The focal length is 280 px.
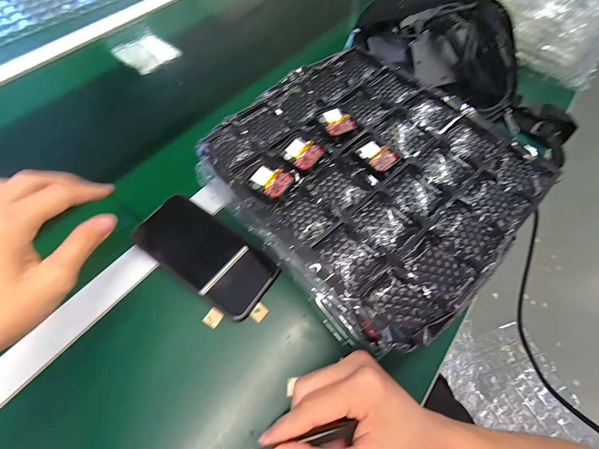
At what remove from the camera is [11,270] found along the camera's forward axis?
18.6 cm

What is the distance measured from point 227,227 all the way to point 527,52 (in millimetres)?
583

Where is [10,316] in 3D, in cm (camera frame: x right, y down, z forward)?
(-18.4, 5.9, 18.0)

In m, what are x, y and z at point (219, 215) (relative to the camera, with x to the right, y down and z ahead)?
(-0.096, -0.011, 0.340)

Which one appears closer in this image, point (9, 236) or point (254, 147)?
point (9, 236)

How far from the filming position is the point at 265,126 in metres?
0.314

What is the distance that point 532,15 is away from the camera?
18.57 inches

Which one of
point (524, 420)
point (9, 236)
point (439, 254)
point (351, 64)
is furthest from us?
point (524, 420)

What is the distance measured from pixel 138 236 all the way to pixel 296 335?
20.4cm

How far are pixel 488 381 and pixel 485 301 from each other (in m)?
0.262

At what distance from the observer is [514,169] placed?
0.293 m

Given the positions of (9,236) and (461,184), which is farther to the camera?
(461,184)

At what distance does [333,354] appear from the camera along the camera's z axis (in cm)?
28.3

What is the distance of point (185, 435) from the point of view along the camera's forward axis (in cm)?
27.6

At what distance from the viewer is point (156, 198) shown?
37.7 centimetres

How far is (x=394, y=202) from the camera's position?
273 mm

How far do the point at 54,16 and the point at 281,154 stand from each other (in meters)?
0.611

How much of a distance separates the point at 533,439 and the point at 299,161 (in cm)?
34.8

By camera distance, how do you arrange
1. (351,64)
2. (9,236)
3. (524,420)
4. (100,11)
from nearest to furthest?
(9,236) → (351,64) → (100,11) → (524,420)

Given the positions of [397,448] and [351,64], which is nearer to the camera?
[397,448]

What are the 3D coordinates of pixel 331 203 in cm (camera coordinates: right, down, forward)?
(3.1, -2.0, 27.0)

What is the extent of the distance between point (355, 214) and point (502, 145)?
0.609 ft

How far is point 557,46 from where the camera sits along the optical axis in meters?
0.483
